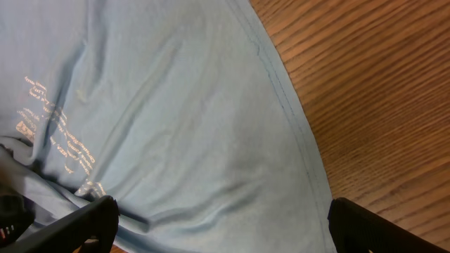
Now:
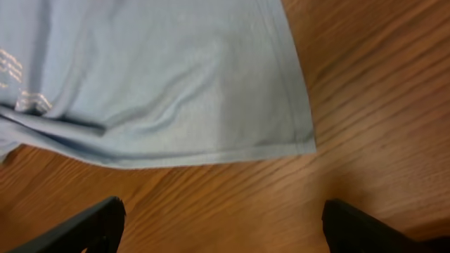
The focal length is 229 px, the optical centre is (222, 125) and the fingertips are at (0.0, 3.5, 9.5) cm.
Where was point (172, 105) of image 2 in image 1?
[214, 212]
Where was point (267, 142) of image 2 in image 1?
out of view
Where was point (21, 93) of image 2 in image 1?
[86, 182]
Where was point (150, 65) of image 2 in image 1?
[202, 176]
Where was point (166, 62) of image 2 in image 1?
[216, 177]
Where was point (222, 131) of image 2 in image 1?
[257, 242]
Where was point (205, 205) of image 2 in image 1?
out of view
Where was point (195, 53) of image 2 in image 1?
[241, 173]
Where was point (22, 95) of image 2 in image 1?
[86, 184]
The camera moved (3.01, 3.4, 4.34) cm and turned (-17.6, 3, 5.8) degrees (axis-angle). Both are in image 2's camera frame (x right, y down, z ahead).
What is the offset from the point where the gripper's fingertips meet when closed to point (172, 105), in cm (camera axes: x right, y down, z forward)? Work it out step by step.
In image 1: (214, 212)
Lens distortion: small
With the camera's turn undone = (214, 212) rotated by (17.6, -3, -5.8) degrees = (208, 139)
Parallax in x = 208 - 172 = 36 px
Pixels from centre = 208 - 222 = -14 px
Depth = (focal length * move right - pixels from centre * move ahead) / parallax = (229 * 3.01 - (-14) * 4.34) / 36 = (689.29 - (-60.76)) / 36 = 750.05 / 36 = 20.8 cm
Right of the camera = (x - centre x) * depth / focal length = (172 - 222) * 20.8 / 229 = -4.5 cm
Down from the camera = (y - centre y) * depth / focal length = (105 - 125) * 20.8 / 229 = -1.8 cm
From the fingertips = (right, down, depth) - fingertips = (-4.5, -1.8, 20.8) - (0.0, 3.5, 9.5) = (-4.5, -5.3, 11.3) cm
Between the fingers? no
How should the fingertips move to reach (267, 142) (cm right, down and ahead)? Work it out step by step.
In image 1: out of view, so can't triangulate
Depth by eye ~ 20.5 cm
Right of the camera = (x - centre x) * depth / focal length = (267 - 222) * 20.5 / 229 = 4.0 cm
Down from the camera = (y - centre y) * depth / focal length = (142 - 125) * 20.5 / 229 = 1.5 cm
From the fingertips = (right, down, depth) - fingertips = (4.0, 1.5, 20.5) - (0.0, 3.5, 9.5) = (4.0, -2.0, 11.0) cm
Between the fingers? no
